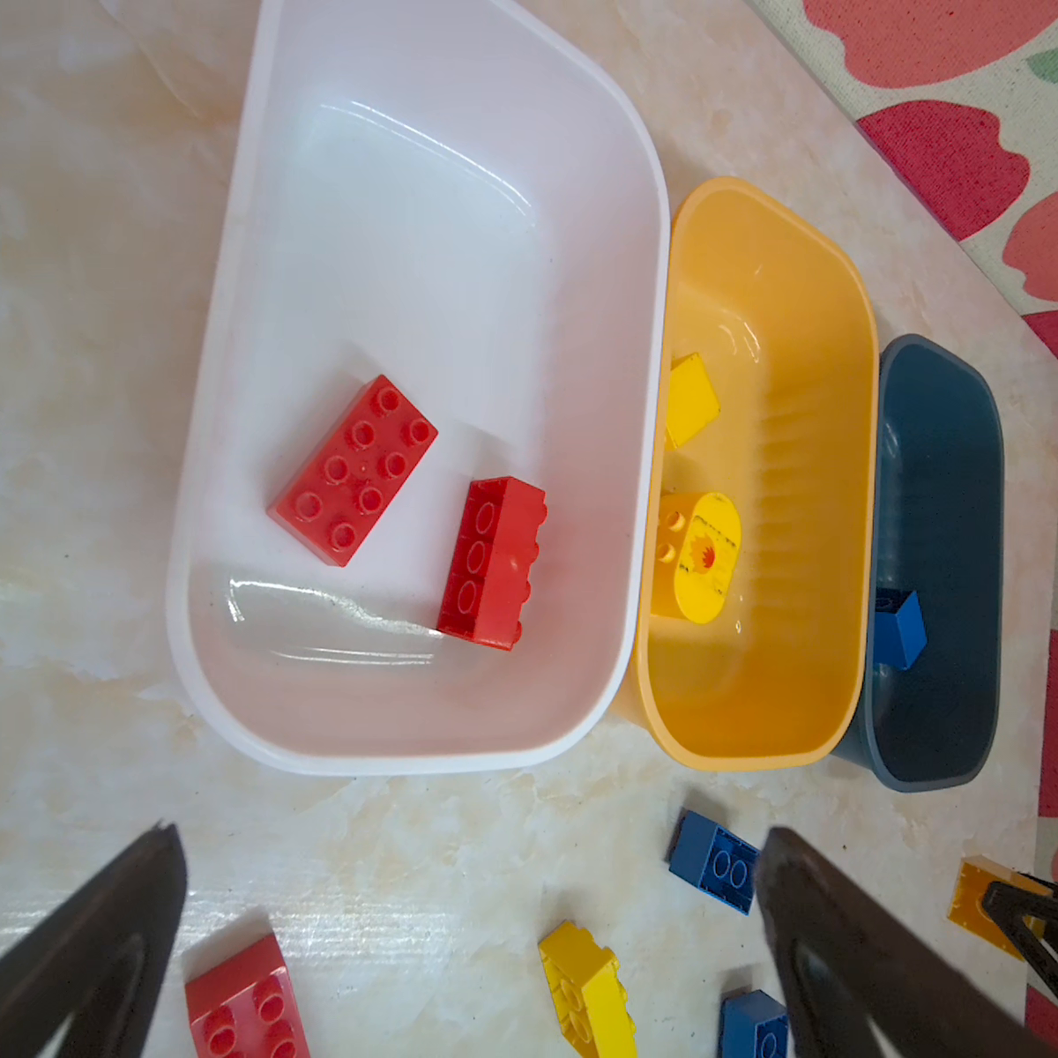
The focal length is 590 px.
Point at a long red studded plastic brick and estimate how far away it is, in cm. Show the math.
Position in the image: (343, 490)
Opposite edges: (303, 542), (412, 404)
Apparent size = sqrt((412 - 303)^2 + (542 - 404)^2) = 176 px
Physical size: about 6.5 cm
Depth = focal length * physical size / apparent size = 590 * 6.5 / 176 = 21.8 cm
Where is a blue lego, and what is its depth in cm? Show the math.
Position in the image: (713, 861)
Opposite edges: (701, 889), (733, 834)
Apparent size = sqrt((733 - 701)^2 + (889 - 834)^2) = 64 px
Physical size: about 3.3 cm
Depth = focal length * physical size / apparent size = 590 * 3.3 / 64 = 30.4 cm
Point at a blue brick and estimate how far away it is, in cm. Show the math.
Position in the image: (896, 629)
Opposite edges: (896, 667), (902, 591)
Apparent size = sqrt((902 - 896)^2 + (667 - 591)^2) = 76 px
Physical size: about 4.8 cm
Depth = focal length * physical size / apparent size = 590 * 4.8 / 76 = 37.3 cm
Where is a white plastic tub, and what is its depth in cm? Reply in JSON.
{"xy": [449, 226], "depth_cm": 26.3}
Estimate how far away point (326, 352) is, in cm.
23.6
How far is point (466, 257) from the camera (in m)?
0.267
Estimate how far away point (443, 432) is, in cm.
26.1
